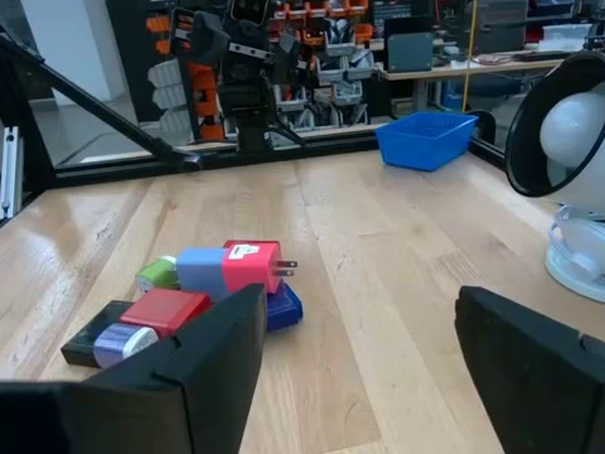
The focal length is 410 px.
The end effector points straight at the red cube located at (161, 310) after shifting 14 centimeters to the left and 12 centimeters down.
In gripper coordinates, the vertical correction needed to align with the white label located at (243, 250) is 8 centimeters down.
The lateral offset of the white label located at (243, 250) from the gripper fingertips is 7 centimeters to the left.
